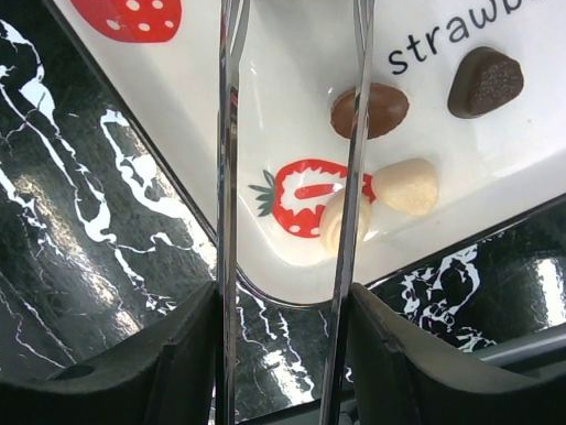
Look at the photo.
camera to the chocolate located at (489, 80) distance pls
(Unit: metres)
0.197 m from the camera.
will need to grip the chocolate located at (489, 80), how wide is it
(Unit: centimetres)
About 2.9 cm, judging by the image.
